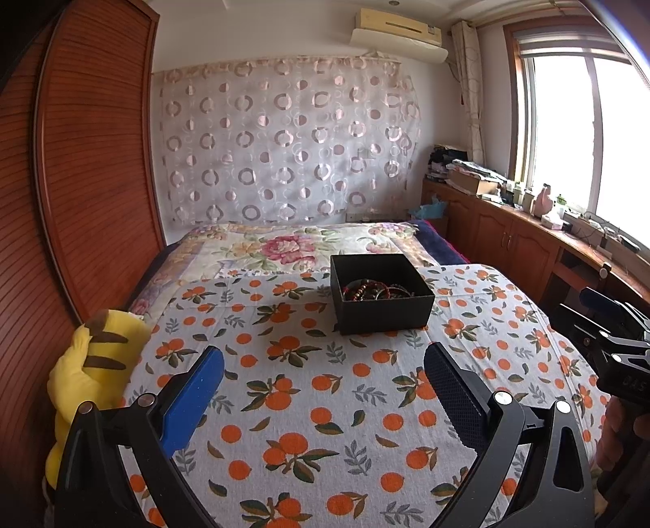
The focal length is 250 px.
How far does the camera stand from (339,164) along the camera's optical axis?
1.996 m

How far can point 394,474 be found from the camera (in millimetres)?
165

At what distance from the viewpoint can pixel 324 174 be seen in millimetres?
2026

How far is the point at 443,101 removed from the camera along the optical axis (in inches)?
69.17

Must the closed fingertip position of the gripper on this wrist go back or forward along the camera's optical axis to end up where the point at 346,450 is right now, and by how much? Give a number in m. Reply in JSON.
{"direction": "forward", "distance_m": 0.060}

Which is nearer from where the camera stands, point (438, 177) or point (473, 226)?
point (473, 226)

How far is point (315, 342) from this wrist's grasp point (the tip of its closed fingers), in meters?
0.195

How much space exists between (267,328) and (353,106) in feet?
6.817

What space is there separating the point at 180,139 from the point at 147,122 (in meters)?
0.952

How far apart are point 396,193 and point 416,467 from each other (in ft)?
7.480

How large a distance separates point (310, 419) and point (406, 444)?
0.099 meters

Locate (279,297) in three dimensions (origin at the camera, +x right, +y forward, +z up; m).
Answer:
(-0.074, 0.402, -0.035)

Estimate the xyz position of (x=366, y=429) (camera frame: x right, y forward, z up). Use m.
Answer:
(0.041, 0.210, -0.151)

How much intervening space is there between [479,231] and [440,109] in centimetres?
129.5

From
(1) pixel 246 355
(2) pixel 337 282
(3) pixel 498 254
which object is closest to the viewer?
(1) pixel 246 355

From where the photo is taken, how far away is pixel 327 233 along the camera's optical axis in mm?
1369

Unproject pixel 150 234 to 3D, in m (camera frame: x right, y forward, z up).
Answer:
(-0.873, 1.025, 0.208)

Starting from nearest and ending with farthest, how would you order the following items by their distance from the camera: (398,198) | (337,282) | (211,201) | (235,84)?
(337,282) < (235,84) < (211,201) < (398,198)

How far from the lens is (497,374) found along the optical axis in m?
0.249

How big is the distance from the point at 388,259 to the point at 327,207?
1.857 m

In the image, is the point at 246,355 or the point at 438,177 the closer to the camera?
the point at 246,355

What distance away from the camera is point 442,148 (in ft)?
6.125

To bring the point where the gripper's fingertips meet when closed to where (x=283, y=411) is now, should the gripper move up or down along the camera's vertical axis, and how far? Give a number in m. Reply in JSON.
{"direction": "down", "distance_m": 0.104}

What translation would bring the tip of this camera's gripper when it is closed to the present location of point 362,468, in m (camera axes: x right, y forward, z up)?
(0.034, 0.043, -0.138)

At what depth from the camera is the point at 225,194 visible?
1960 millimetres

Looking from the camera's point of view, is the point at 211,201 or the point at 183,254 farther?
the point at 211,201

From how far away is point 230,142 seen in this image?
174.8cm
